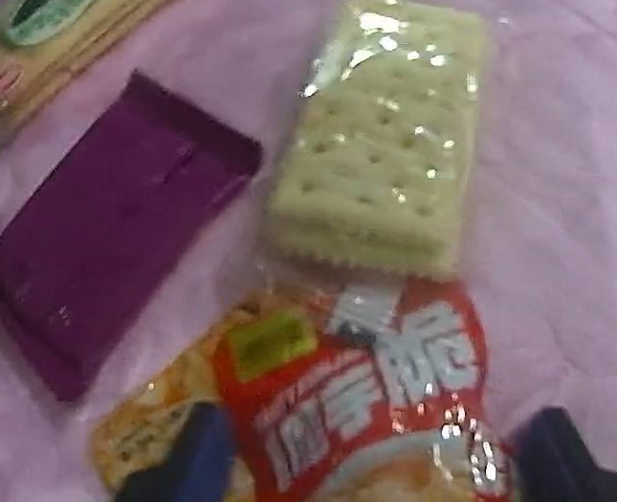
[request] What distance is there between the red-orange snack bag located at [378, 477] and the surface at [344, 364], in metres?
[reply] A string stretched from the red-orange snack bag located at [378, 477] to the surface at [344, 364] would measure 0.022 m.
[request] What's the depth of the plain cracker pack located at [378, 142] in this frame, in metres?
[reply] The camera depth at the plain cracker pack located at [378, 142] is 0.125 m.
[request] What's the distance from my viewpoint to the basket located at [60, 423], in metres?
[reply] I can't see the basket here.
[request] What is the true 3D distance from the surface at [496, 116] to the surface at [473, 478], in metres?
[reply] The distance separating the surface at [496, 116] and the surface at [473, 478] is roughly 0.093 m.
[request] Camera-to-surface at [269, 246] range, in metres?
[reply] From where the picture was taken, the surface at [269, 246] is about 0.134 m away.
